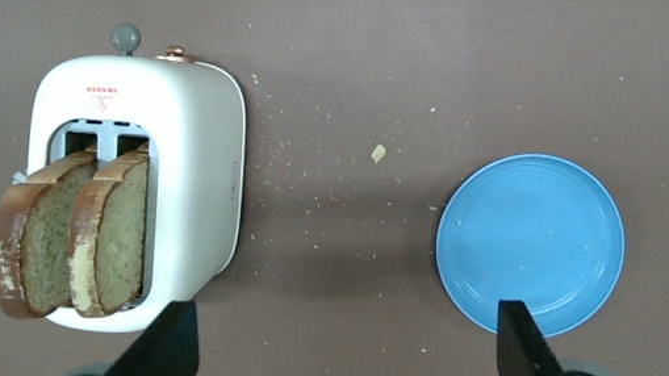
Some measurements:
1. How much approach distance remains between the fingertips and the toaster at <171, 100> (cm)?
23.4 centimeters
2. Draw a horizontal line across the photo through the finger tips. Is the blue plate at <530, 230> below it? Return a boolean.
False
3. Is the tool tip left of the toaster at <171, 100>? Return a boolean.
False
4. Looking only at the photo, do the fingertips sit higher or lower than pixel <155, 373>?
Higher
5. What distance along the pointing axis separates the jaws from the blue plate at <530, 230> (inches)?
14.9 inches
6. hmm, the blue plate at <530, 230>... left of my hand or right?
Right
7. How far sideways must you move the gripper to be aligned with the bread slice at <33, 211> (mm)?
Left by 220 millimeters
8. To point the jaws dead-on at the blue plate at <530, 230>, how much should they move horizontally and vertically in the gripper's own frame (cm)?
Right by 17.0 centimeters, down by 9.2 centimeters
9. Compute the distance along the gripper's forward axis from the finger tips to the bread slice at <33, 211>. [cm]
16.8 centimeters
